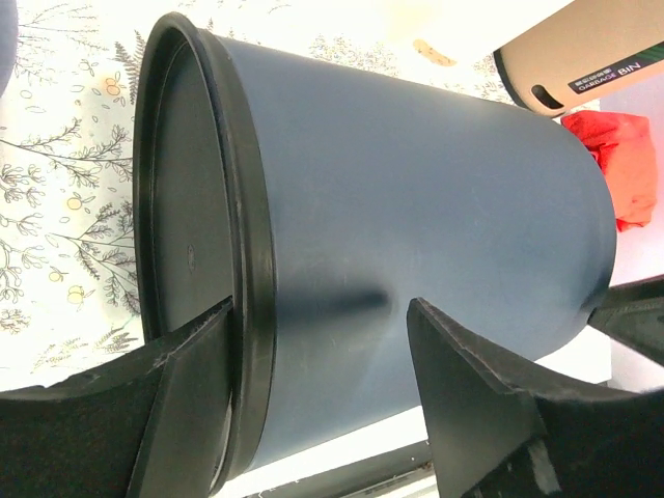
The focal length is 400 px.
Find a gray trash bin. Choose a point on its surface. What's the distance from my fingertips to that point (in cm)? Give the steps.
Where the fingertips would meet: at (323, 305), depth: about 14.9 cm
Gray trash bin: at (322, 192), depth: about 13.6 cm
Forward = object depth - fingertip depth = 13.6 - 14.9 = -1.3 cm
Right of the fingertips: about 0.0 cm
Down from the fingertips: about -4.0 cm
Total distance = sqrt(forward^2 + right^2 + down^2) = sqrt((-1.3)^2 + 0.0^2 + (-4.0)^2) = 4.2 cm
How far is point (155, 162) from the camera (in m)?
0.248
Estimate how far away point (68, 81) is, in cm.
29.6
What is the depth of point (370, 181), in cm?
14.8
